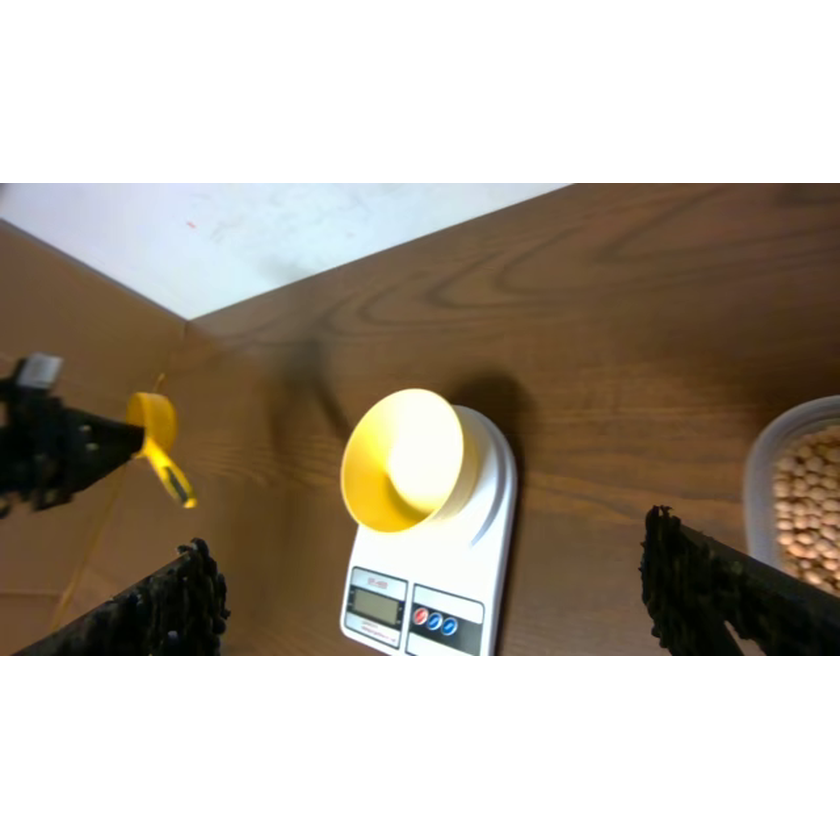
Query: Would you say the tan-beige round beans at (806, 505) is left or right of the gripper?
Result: Right.
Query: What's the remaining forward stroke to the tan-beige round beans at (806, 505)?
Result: 10.0 cm.
